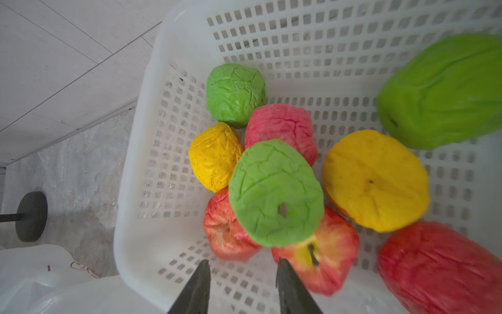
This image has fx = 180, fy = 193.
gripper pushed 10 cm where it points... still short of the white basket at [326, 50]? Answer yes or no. Yes.
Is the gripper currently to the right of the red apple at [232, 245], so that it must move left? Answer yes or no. Yes.
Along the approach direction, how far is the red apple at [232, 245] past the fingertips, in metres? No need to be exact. The remaining forward travel before the fingers are even with the red apple at [232, 245] is 0.05 m.
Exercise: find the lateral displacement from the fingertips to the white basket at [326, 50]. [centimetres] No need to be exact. Lining my fingers up with the white basket at [326, 50] takes a sideways move of 8 cm right.
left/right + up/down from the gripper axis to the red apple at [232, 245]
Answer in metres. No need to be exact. To center the red apple at [232, 245] on the tool axis, the gripper moves 0.01 m left and 0.05 m down.
